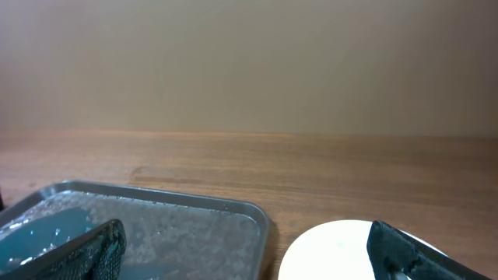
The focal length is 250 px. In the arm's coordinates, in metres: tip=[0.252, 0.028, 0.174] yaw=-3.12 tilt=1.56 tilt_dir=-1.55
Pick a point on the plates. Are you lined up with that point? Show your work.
Plates: pixel (331, 253)
Spot straight below the gripper: below the image
Offset right in the image ~ 0.086 m
Offset up in the image ~ 0.134 m
Image right, in the arm's axes = (cos(yaw), sin(yaw)) = (cos(-3.12), sin(-3.12)) = (-1.000, -0.022)
Image up, in the arm's axes = (-sin(yaw), cos(yaw)) = (0.022, -1.000)
Move = offset right * image right + offset up * image up = 0.086 * (-1.000, -0.022) + 0.134 * (0.022, -1.000) = (-0.083, -0.136) m
Target = tip + move = (0.252, 0.028) + (-0.083, -0.136) = (0.169, -0.108) m
Length of the move = sqrt((-0.083)**2 + (-0.136)**2) = 0.159 m
Lined up (within 0.02 m)? 0.159 >= 0.02, so no
